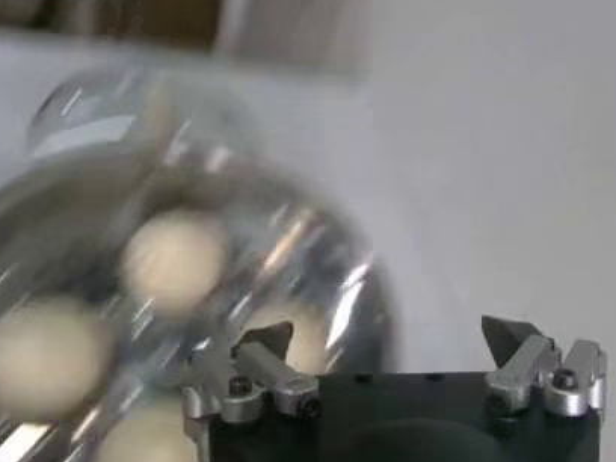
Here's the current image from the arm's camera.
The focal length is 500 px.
How far away does pixel <355, 197> sit from the point where this was shot?
=> around 0.786 meters
How far away does pixel <181, 233> sit from the point where this was shot?
=> around 0.423 meters
How far away does pixel <553, 85> sit from the point where this was shot?
=> around 0.509 meters
How far away does pixel <9, 435> sit from the point where this was shot?
=> around 0.339 meters
How far away does pixel <348, 266> sit from the point where this was shot?
=> around 0.414 meters
How far away does pixel <46, 133> sit from the point where this was shot?
=> around 0.709 meters
